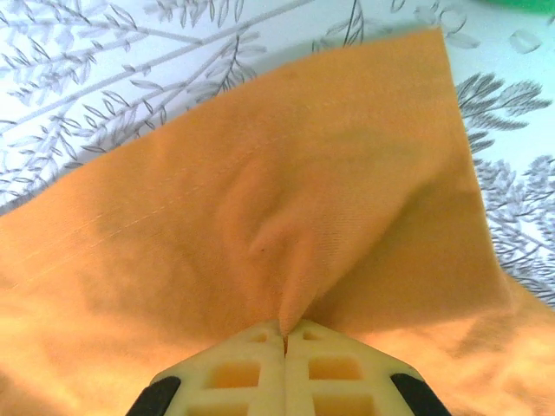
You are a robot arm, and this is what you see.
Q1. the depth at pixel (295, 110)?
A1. Around 101 millimetres

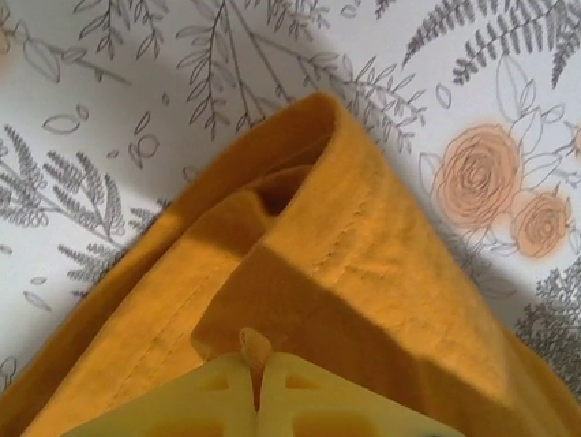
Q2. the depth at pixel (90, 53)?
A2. Around 133 millimetres

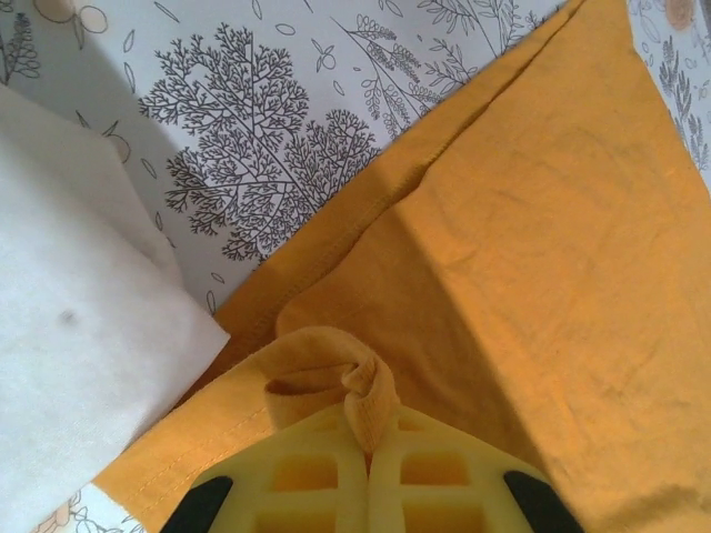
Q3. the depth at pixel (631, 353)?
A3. Around 269 millimetres

